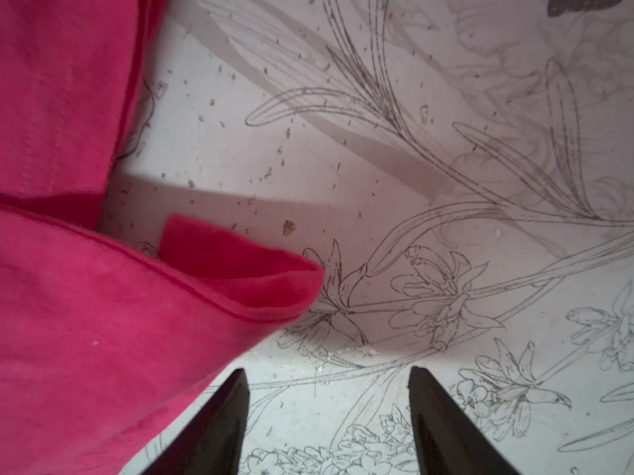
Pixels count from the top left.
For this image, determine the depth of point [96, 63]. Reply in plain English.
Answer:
Maybe 8.8 centimetres.
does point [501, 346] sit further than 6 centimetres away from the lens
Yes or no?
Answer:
yes
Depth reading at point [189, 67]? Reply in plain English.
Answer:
That's 10.4 centimetres.
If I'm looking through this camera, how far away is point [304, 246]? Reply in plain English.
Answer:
That's 11.3 centimetres.
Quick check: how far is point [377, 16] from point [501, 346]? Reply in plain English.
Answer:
~13.8 centimetres
